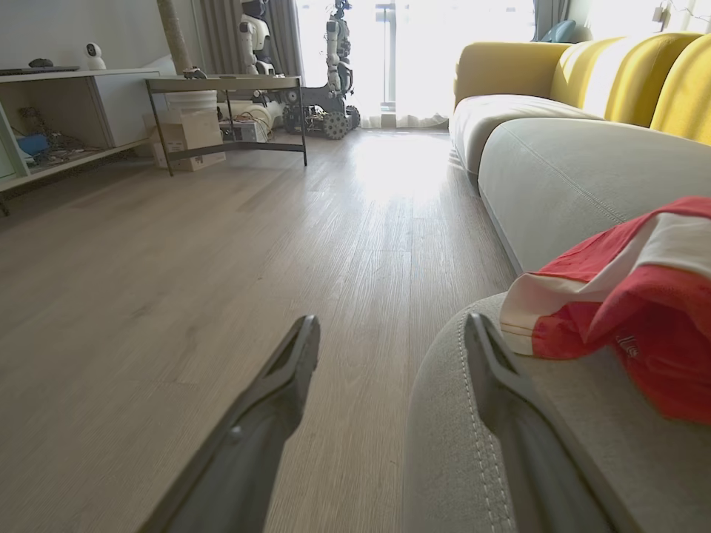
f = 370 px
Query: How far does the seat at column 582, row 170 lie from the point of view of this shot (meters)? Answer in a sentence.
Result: That's 0.66 m.
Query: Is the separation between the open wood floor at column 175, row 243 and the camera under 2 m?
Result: Yes.
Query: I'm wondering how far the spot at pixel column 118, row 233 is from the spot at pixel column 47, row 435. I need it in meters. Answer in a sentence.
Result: My estimate is 0.93 m.
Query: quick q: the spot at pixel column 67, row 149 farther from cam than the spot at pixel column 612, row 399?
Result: Yes.
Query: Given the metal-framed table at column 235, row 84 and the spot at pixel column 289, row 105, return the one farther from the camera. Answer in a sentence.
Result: The spot at pixel column 289, row 105 is further.
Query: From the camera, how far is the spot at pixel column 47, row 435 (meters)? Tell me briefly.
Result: Maybe 0.64 m.
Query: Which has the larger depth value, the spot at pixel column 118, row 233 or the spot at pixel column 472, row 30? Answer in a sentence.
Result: I think the spot at pixel column 472, row 30.
